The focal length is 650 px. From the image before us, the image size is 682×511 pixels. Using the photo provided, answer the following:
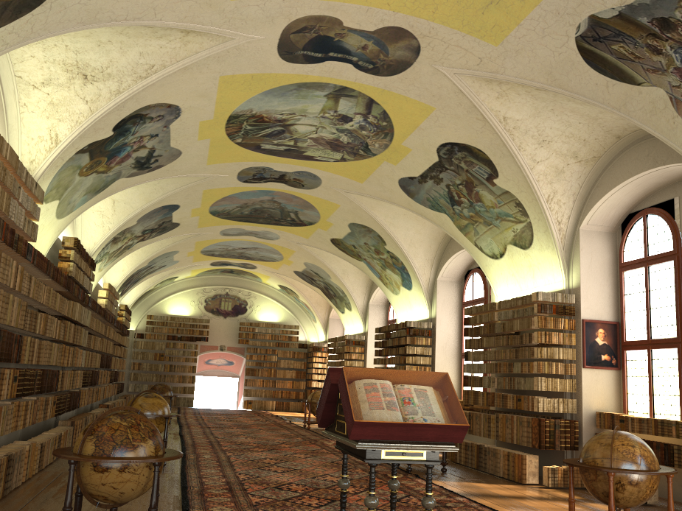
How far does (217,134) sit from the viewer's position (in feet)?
49.1

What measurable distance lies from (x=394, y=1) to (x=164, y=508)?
801 cm

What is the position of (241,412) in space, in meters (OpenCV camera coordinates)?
(-4.91, 7.76, 32.06)

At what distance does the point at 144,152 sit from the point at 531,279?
30.5 ft

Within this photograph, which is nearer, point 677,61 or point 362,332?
point 677,61

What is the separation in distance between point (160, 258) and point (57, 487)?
18.7m

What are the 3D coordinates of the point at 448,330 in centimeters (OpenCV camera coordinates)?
(349, 243, 2122)

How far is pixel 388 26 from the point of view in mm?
10589

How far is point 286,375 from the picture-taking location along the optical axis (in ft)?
120

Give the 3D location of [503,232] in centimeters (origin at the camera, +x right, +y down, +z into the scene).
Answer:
(385, -55, 1554)

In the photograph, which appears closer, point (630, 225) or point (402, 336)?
point (630, 225)

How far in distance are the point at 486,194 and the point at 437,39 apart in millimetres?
5054

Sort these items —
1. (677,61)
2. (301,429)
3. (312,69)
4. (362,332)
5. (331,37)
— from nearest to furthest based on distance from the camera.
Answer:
(677,61) < (331,37) < (312,69) < (301,429) < (362,332)

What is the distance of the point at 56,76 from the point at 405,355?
48.2 feet

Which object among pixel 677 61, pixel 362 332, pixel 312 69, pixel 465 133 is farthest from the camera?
pixel 362 332

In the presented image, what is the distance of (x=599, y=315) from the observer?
13.7m

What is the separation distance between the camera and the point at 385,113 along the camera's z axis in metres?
13.7

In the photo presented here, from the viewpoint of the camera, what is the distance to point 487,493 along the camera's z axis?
37.6ft

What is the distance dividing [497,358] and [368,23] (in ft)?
26.5

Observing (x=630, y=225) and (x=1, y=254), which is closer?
(x=1, y=254)

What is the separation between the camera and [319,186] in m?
19.2

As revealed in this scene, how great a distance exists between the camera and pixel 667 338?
483 inches

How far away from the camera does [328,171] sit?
17788 mm
